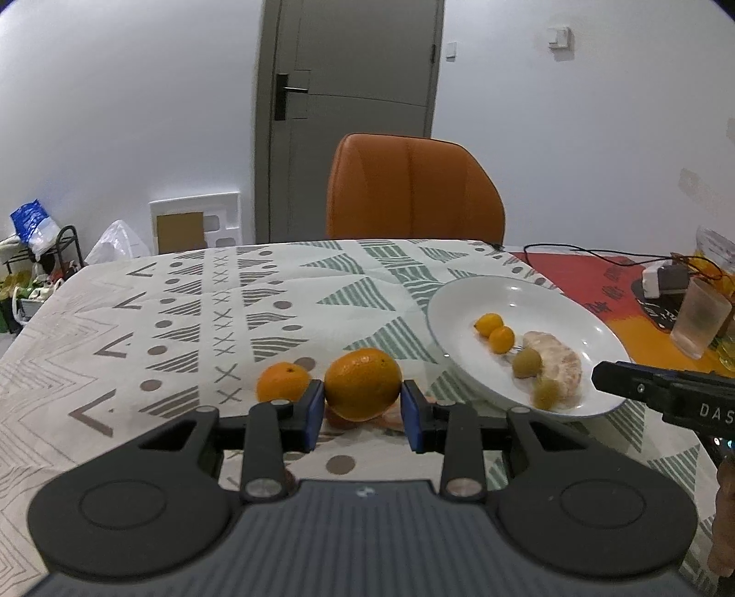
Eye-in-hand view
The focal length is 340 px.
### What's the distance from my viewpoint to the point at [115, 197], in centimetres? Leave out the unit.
128.5

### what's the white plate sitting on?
the white plate is on a table covered with a patterned cloth.

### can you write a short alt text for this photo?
a black gripper works above a table with a patterned cloth, with a brown chair and a grey door behind it.

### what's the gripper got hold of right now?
an orange

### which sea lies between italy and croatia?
the adriatic sea lies between italy and croatia.

